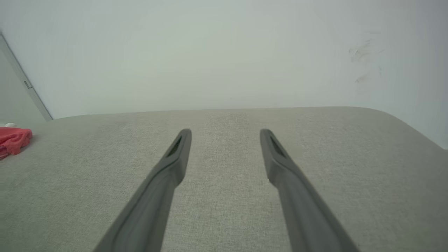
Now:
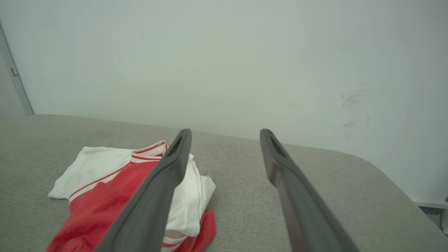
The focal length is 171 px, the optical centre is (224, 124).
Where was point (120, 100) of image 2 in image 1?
[127, 91]
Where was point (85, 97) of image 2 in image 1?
[95, 94]
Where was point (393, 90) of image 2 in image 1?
[404, 35]
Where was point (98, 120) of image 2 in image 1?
[111, 112]
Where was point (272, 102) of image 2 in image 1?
[277, 68]
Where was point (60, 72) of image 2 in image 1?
[66, 74]
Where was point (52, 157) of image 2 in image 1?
[76, 147]
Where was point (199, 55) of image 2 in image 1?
[195, 31]
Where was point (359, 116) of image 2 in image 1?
[371, 68]
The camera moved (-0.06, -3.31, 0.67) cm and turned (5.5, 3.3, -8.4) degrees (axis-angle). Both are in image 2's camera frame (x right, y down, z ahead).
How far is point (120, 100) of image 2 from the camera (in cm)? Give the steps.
In image 1: (127, 91)
Lens distortion: small
Without the rotation = (127, 91) rotated by (-5.5, -3.3, 8.4) degrees = (120, 92)
Parallax in y = 92 - 100 = -8 px, too small to triangulate
Estimated depth ≈ 68.7 cm
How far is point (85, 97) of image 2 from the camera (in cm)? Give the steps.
In image 1: (95, 94)
Lens distortion: small
Without the rotation = (95, 94) rotated by (-5.5, -3.3, 8.4) degrees = (86, 90)
Parallax in y = 90 - 97 = -7 px, too small to triangulate
Estimated depth ≈ 70.5 cm
